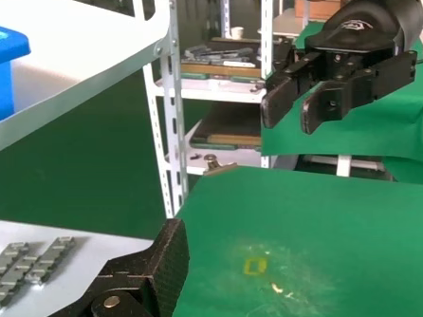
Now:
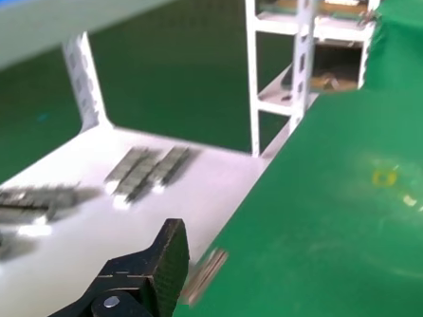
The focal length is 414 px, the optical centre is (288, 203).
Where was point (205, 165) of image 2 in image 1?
[90, 255]
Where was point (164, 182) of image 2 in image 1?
[44, 279]
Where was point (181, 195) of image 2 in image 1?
[62, 292]
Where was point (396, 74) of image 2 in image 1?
[292, 134]
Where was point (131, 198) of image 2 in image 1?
[5, 303]
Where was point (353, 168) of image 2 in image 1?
[227, 258]
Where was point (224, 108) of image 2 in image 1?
[135, 166]
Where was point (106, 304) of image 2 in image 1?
on the gripper
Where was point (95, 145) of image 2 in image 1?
out of view
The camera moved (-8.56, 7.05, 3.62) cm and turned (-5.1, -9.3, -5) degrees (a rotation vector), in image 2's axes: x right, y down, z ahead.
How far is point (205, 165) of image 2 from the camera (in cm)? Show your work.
Match in image 1: (90, 255)
Lens distortion: small
With the camera's turn undone = (90, 255) rotated by (5.1, 9.3, 5) degrees = (166, 202)
Shift in x = 166 - 205 = -39 px
Pixels from centre = 166 - 288 = -122 px
Depth = (focal length × move right - pixels from centre × move ahead) / shift = (414 × (-8.56) - (-122) × 3.62) / (-39) = (-3543.84 - (-441.64)) / (-39) = -3102.2 / (-39) = 79.5 cm
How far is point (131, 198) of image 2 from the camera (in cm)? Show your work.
Match in image 1: (5, 303)
Lens distortion: small
With the camera's turn undone = (5, 303) rotated by (5.1, 9.3, 5) degrees = (92, 238)
Shift in y = 238 - 198 = 40 px
Pixels from centre = 238 - 203 = 35 px
Depth = (focal length × move down - pixels from centre × move ahead) / shift = (414 × 7.05 - 35 × 3.62) / 40 = (2918.7 - 126.7) / 40 = 2792 / 40 = 69.8 cm
